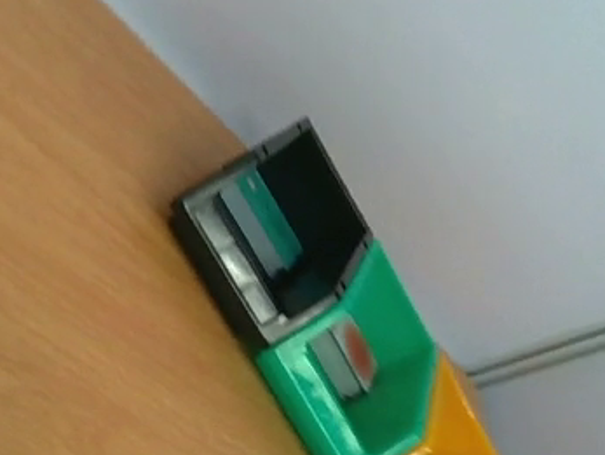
Estimate the real-world distance between the surface at [544, 53] and the surface at [590, 114].
~0.091 metres
Is the surface at [91, 410] in front of the surface at [346, 454], as seen from the camera?
yes
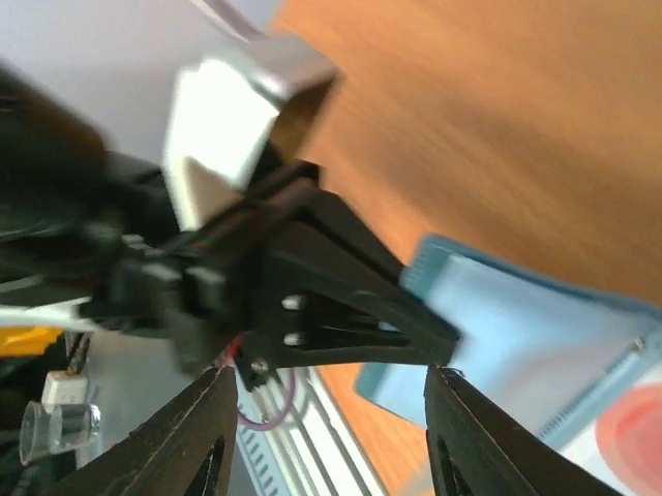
Estimate the real-world distance between the surface at [189, 437] and the surface at [642, 402].
~0.221 metres
Is the surface at [122, 165] in front of the surface at [76, 82], as seen from the camera?
yes
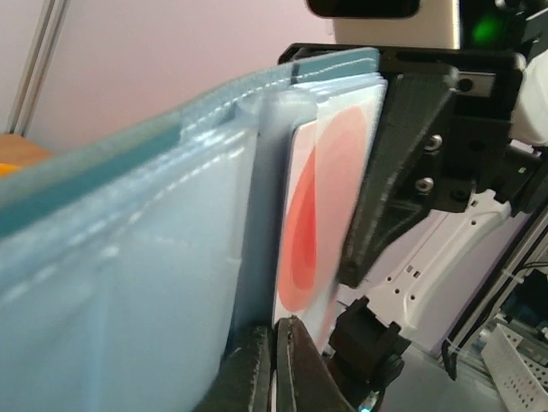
Estimate the real-world distance between the surface at [147, 207] and the surface at [145, 166].
~0.006 metres
Is the surface at [105, 49] in front of the surface at [147, 207], as seen from the camera?
no
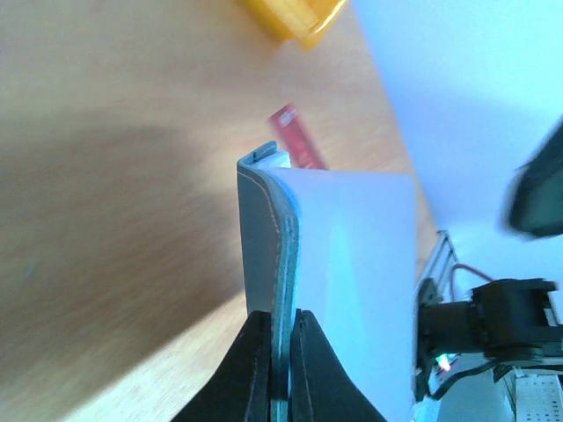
Estimate the real-world distance between the surface at [502, 205] and the surface at [204, 365].
~0.643 metres
Is the surface at [204, 365] in front of the surface at [500, 273], as seen from the camera?
yes
